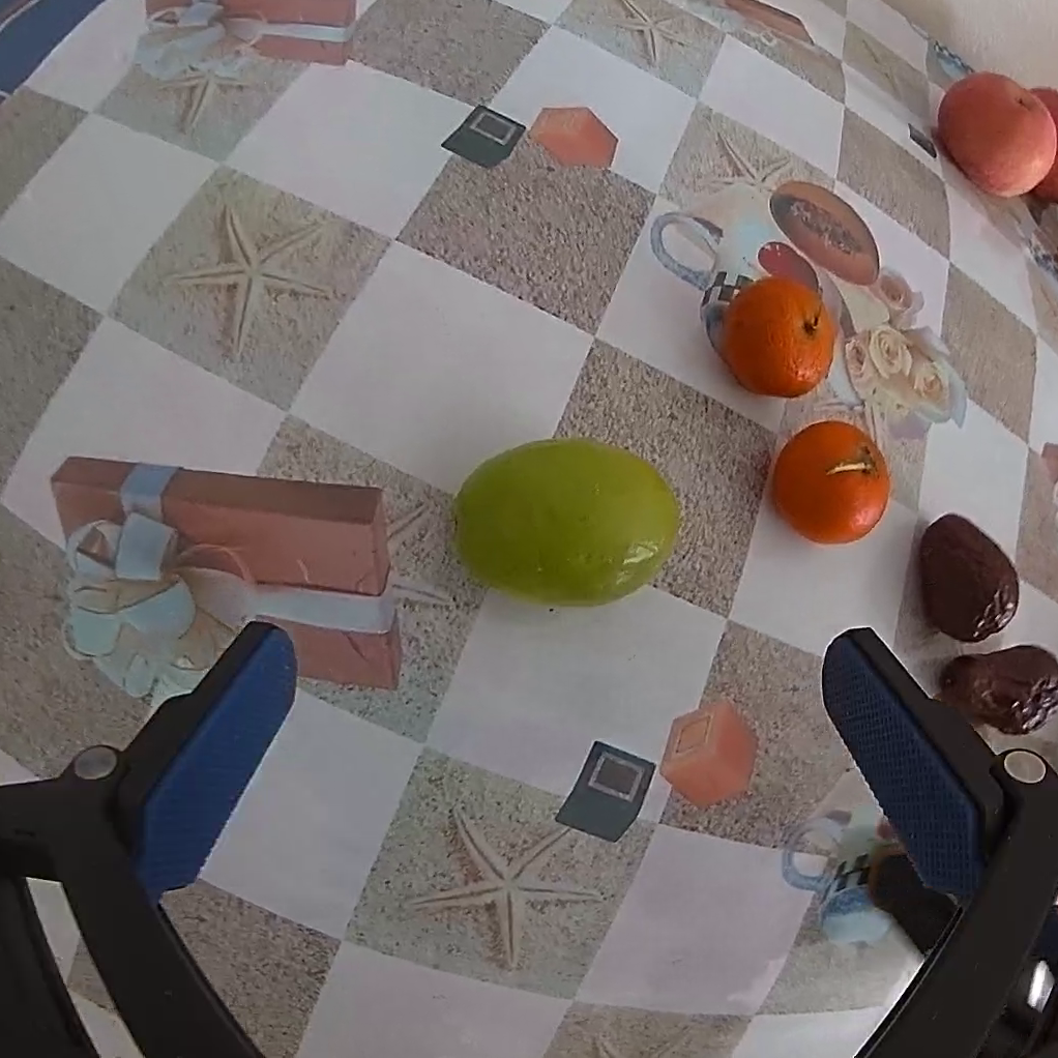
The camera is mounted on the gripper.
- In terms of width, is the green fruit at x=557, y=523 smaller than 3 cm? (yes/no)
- No
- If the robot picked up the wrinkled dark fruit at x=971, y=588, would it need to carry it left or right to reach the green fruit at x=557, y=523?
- Left
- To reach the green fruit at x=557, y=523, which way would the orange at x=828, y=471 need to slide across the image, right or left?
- Left
